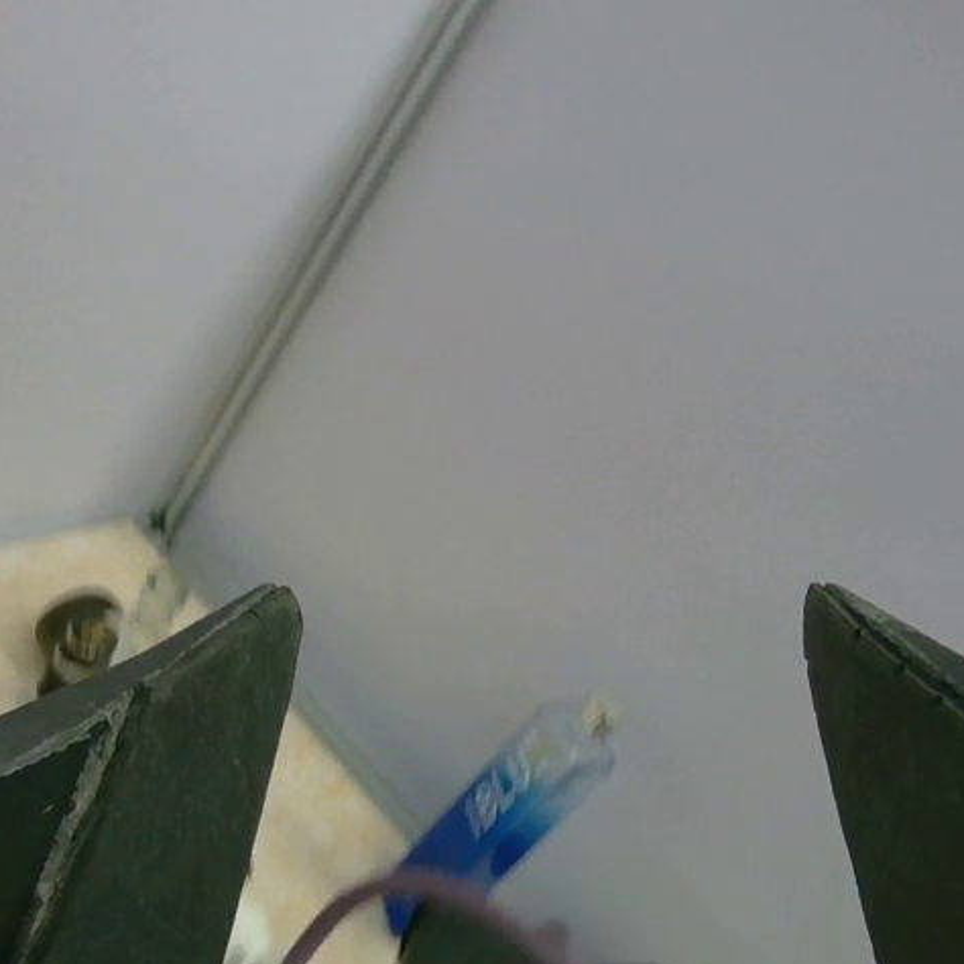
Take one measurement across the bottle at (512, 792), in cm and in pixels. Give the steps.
True size: about 7.2 cm
Endpoints: (487, 767), (549, 828)
Size in pixels = sqrt((549 - 487)^2 + (828 - 767)^2) = 87 px
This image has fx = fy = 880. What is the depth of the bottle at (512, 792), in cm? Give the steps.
Distance = focal length * true size / size in pixels = 880 * 7.2 / 87 = 72.8 cm
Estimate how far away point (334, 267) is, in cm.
91.6
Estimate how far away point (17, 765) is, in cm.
7.3
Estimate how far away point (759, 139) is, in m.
0.719
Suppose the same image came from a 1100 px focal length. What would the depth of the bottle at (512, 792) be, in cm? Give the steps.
Distance = focal length * true size / size in pixels = 1100 * 7.2 / 87 = 91.0 cm
